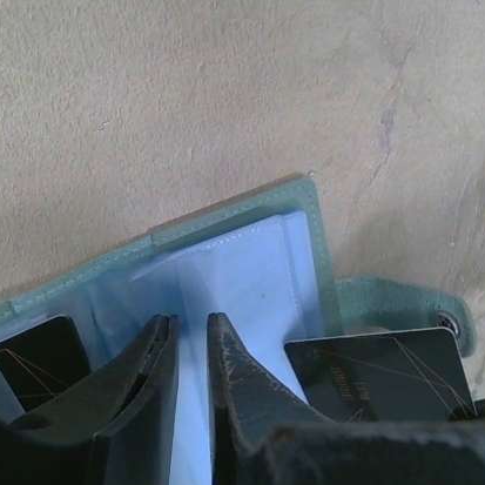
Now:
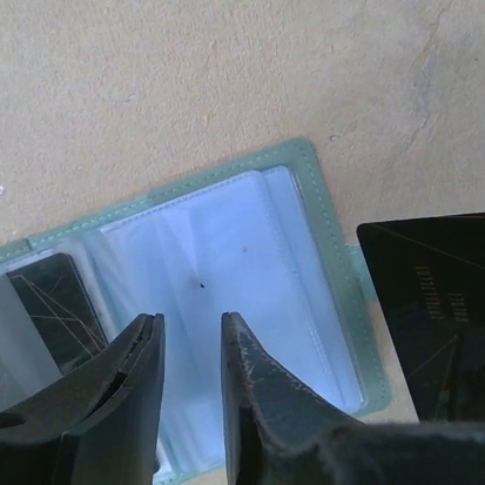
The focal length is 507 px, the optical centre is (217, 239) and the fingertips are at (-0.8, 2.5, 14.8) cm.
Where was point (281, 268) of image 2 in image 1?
[292, 310]
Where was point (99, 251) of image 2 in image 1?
[102, 306]
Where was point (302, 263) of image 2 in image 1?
[305, 305]
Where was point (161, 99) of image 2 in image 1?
[141, 127]
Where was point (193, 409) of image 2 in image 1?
[193, 458]
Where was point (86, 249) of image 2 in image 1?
[87, 306]
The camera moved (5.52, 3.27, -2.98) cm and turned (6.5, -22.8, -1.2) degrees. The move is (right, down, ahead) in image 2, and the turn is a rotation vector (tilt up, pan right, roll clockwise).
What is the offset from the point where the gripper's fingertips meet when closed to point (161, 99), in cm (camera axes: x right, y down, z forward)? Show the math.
Match in image 1: (141, 127)
Lens distortion: small
Corrected for the turn = (141, 127) rotated by (-6.5, 22.8, 1.2) degrees = (348, 186)
Shift in x = 348 - 161 = 187 px
Pixels from centre = 348 - 217 = 131 px
Depth = (focal length * move right - pixels from centre * move ahead) / shift = (507 * 5.52 - 131 * (-2.98)) / 187 = (2798.64 - (-390.38)) / 187 = 3189.02 / 187 = 17.1 cm
Right of the camera = (x - centre x) * depth / focal length = (161 - 217) * 17.1 / 507 = -1.9 cm
Down from the camera = (y - centre y) * depth / focal length = (99 - 239) * 17.1 / 507 = -4.7 cm
From the fingertips = (right, down, depth) - fingertips = (-1.9, -4.7, 17.1) - (-0.8, 2.5, 14.8) = (-1.1, -7.2, 2.3) cm
Would the fingertips close on that exact spot? no
